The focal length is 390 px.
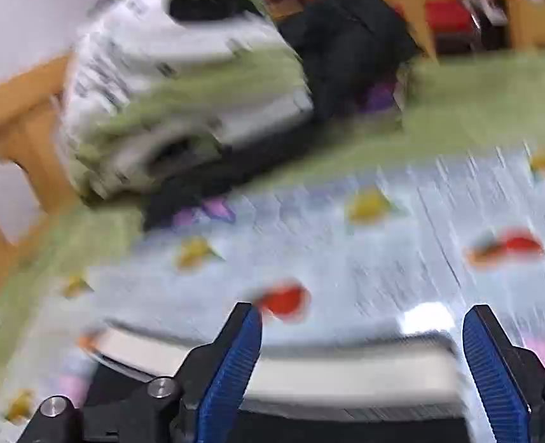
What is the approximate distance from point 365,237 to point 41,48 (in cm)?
173.6

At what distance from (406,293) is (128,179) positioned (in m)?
0.600

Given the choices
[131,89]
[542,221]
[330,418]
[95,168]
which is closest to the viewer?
[330,418]

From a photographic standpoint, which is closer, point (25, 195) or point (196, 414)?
point (196, 414)

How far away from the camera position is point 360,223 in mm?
459

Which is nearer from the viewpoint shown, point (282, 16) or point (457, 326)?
point (457, 326)

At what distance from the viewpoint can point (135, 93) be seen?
66.7 cm

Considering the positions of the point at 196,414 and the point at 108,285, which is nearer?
the point at 196,414

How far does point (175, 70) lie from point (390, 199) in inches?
16.59

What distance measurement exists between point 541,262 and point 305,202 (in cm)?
32.5

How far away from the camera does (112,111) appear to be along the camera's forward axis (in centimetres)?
69.5

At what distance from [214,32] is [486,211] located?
1.675 feet

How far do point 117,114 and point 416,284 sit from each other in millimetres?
609

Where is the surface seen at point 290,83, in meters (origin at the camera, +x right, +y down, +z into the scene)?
(0.024, -0.232, 0.639)

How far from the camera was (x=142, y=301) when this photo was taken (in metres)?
0.497

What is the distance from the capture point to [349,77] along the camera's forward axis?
64.4 centimetres

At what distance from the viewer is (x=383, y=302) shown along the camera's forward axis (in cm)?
34.8

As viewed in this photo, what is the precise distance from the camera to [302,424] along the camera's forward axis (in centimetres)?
22.3

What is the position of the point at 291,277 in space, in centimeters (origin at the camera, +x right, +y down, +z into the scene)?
(2.0, 6.1, 42.4)

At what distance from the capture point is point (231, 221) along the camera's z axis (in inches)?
22.86

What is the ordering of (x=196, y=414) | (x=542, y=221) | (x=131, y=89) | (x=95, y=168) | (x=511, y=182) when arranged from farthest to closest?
1. (x=95, y=168)
2. (x=131, y=89)
3. (x=511, y=182)
4. (x=542, y=221)
5. (x=196, y=414)

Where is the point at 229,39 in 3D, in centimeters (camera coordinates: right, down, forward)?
(-8.5, -30.3, 61.3)

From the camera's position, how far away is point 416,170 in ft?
1.716
